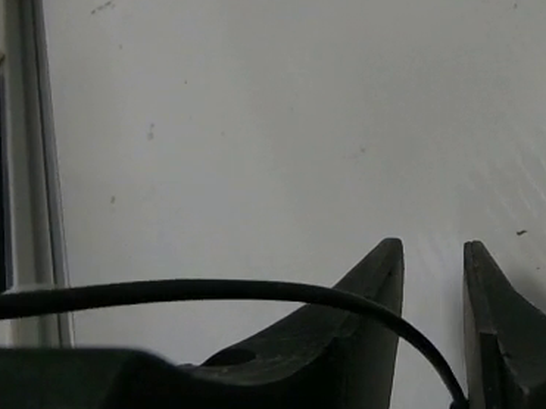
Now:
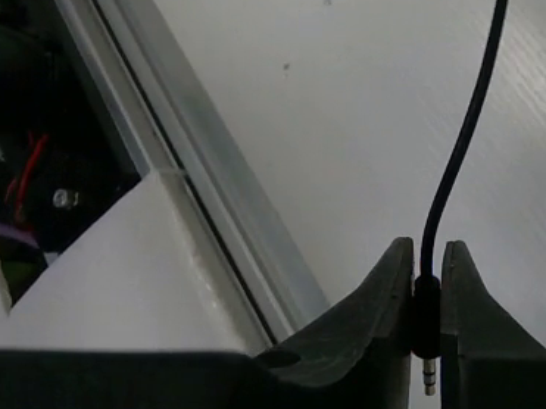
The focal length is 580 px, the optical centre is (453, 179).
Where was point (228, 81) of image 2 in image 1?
[79, 208]
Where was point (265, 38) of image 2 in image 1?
[107, 168]
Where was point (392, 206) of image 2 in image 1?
hidden
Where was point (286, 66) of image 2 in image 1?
[114, 200]
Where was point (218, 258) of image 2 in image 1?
hidden
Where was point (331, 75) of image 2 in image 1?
[138, 215]
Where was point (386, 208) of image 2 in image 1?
hidden
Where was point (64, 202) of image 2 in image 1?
out of view
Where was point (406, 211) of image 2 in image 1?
hidden
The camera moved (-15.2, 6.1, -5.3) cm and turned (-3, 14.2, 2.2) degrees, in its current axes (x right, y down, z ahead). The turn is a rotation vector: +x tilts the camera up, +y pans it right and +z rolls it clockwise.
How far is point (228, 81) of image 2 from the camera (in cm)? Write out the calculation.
In image 1: (79, 208)
Lens distortion: small
Corrected for the turn = (79, 208) rotated by (3, -14.2, -2.2) degrees = (-167, 201)
Shift in x = -167 - 228 = -395 px
Pixels from centre = -167 - 453 = -620 px
Depth = (focal length · move right - pixels from centre · move ahead) / shift = (580 · (-15.2) - (-620) · (-5.3)) / (-395) = (-8816 - 3286) / (-395) = -12102 / (-395) = 30.6 cm
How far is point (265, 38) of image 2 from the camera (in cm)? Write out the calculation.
In image 1: (107, 168)
Lens distortion: small
Corrected for the turn = (107, 168) rotated by (3, -14.2, -2.2) degrees = (-129, 151)
Shift in x = -129 - 265 = -394 px
Pixels from centre = -129 - 453 = -582 px
Depth = (focal length · move right - pixels from centre · move ahead) / shift = (580 · (-15.2) - (-582) · (-5.3)) / (-394) = (-8816 - 3084.6) / (-394) = -11900.6 / (-394) = 30.2 cm
